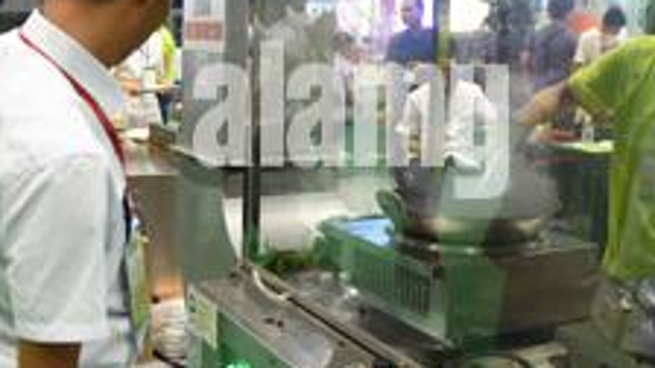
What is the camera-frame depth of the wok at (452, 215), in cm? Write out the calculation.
Edges: (378, 203), (555, 203)
Real size across the line of sight: about 31.2 cm
Size in the image = 555 - 378 = 177 px
Focal length: about 970 px
Depth = focal length * real size / size in the image = 970 * 31.2 / 177 = 171.0 cm
